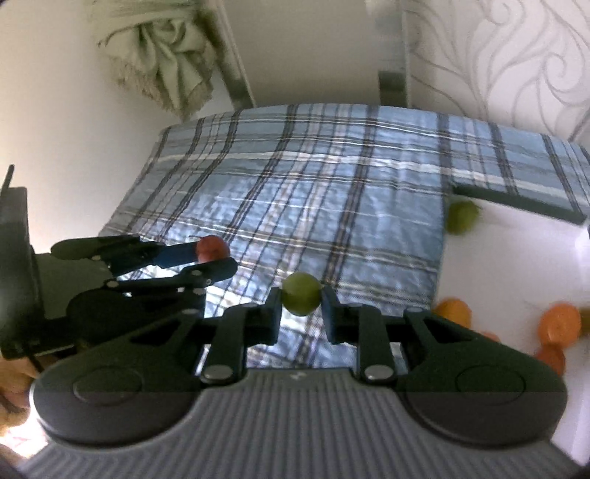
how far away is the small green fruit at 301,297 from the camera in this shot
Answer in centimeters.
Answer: about 13.4 centimeters
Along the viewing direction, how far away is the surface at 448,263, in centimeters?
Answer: about 21.2 centimeters
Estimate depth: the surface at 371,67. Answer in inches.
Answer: about 16.5 inches
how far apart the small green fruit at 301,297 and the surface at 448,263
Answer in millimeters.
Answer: about 150 millimeters
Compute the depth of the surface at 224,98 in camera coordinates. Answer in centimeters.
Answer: about 57.4 centimeters
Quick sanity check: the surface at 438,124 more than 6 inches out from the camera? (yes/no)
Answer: yes
